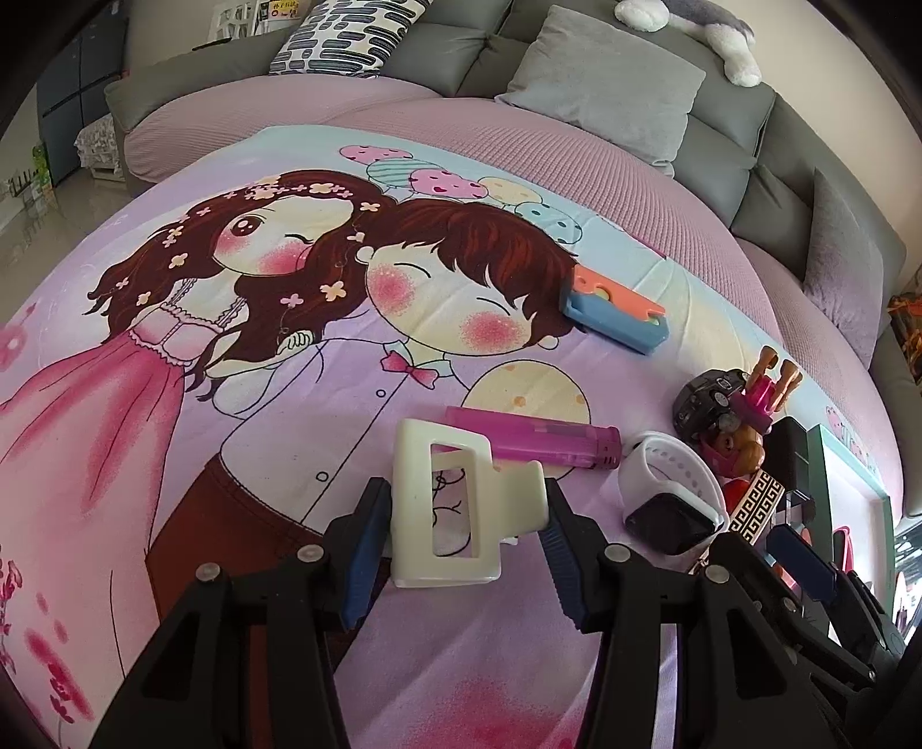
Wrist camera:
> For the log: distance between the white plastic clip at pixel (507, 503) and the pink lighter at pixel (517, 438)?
~40 millimeters
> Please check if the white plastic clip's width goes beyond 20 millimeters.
Yes
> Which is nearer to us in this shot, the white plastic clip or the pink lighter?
The closer one is the white plastic clip.
